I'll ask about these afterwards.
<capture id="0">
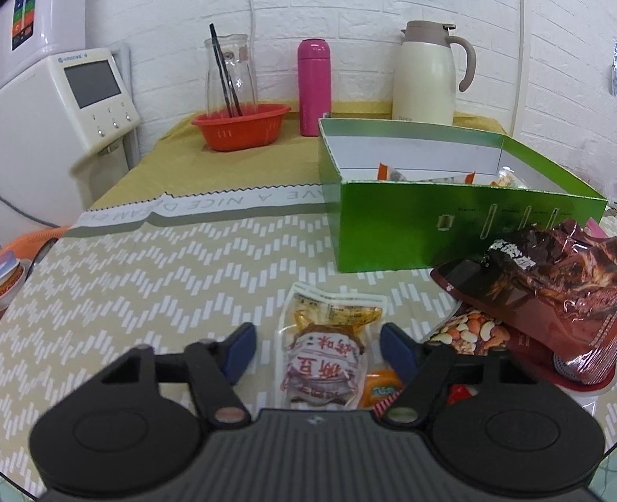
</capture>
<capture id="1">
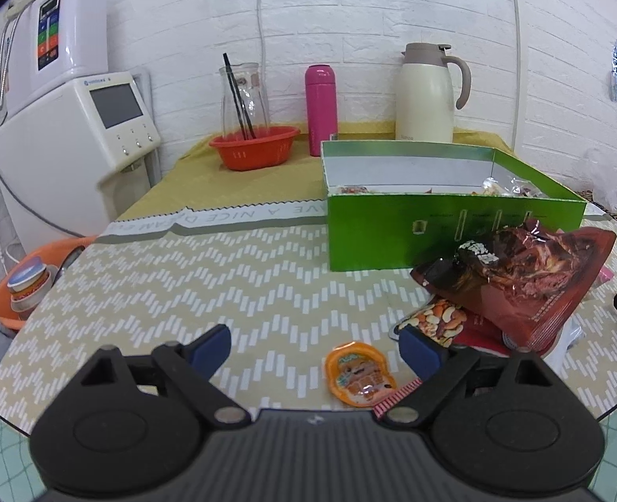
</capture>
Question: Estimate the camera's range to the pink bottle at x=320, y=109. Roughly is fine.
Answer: 0.55 m

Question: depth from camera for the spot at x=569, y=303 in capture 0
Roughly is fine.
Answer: 0.10 m

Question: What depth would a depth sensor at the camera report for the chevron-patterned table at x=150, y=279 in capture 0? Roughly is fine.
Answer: 0.21 m

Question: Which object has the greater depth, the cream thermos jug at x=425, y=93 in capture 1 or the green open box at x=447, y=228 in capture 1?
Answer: The cream thermos jug

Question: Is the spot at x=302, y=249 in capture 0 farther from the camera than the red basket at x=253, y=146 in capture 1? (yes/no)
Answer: No

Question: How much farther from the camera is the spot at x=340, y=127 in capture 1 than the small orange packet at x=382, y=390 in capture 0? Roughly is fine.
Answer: 0.53 m

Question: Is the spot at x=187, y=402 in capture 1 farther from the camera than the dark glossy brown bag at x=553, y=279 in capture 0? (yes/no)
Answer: No

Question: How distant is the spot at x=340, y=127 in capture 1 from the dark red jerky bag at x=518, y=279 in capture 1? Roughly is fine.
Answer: 0.59 m

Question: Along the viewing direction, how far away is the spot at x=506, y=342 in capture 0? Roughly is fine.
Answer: 0.12 m

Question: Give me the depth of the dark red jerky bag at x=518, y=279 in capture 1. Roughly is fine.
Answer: 0.14 m

